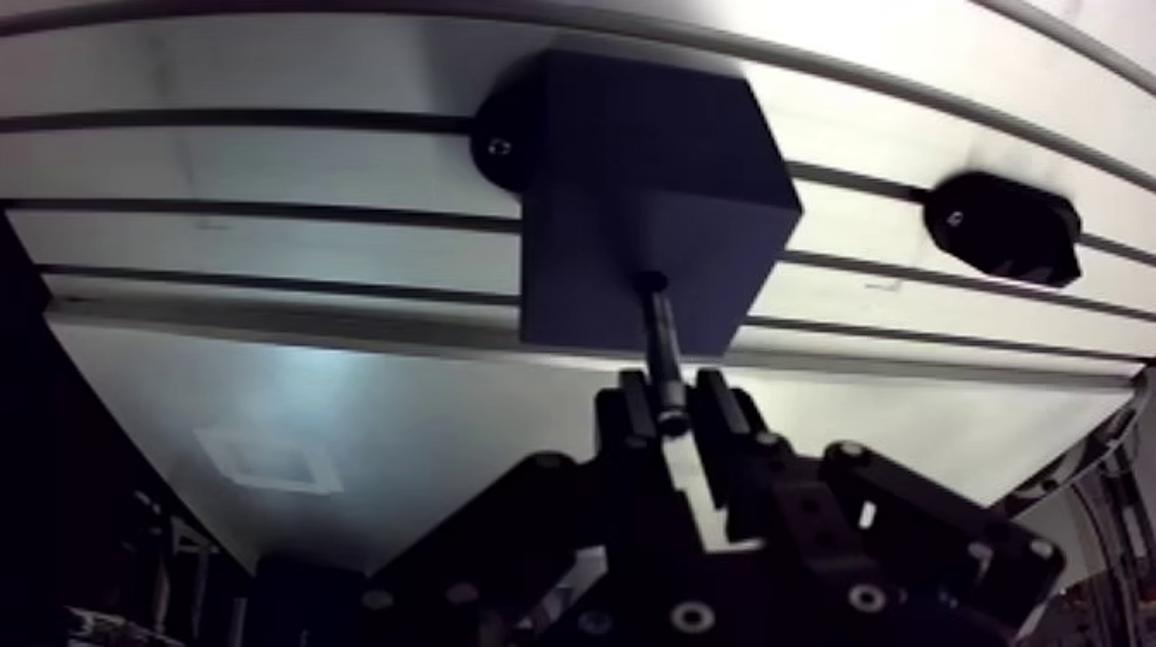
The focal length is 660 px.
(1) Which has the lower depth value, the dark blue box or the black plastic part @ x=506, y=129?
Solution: dark blue box
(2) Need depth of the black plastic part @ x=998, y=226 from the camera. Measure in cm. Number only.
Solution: 24.2
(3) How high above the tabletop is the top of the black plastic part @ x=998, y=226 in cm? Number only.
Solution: 3.5
